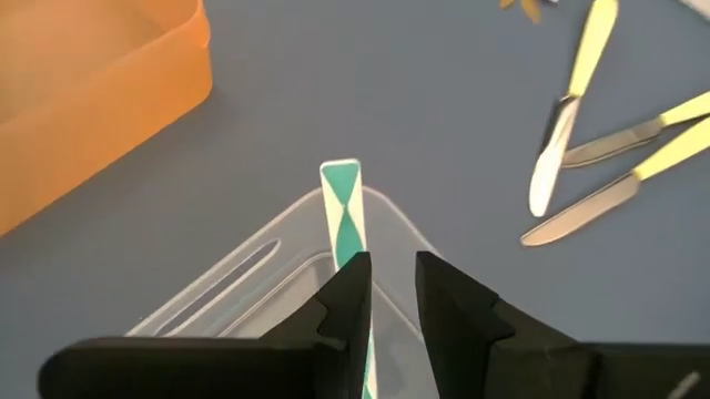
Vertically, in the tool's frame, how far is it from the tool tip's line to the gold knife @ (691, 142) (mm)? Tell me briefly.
The gold knife @ (691, 142) is 7mm up.

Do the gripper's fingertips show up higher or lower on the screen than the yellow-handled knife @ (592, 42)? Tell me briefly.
The gripper's fingertips are lower in the image.

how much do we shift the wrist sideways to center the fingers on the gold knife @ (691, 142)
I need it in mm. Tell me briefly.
Probably 242mm right.

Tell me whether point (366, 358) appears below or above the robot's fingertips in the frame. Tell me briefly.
Point (366, 358) appears below the robot's fingertips in the frame.

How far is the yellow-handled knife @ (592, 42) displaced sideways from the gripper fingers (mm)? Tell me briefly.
That's 177mm right.

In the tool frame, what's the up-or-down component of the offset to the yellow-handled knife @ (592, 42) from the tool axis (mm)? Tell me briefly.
I'd say 79mm up.

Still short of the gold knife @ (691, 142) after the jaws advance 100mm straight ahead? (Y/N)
Y

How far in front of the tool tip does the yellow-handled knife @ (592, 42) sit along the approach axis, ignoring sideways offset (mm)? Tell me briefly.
I'd say 216mm.

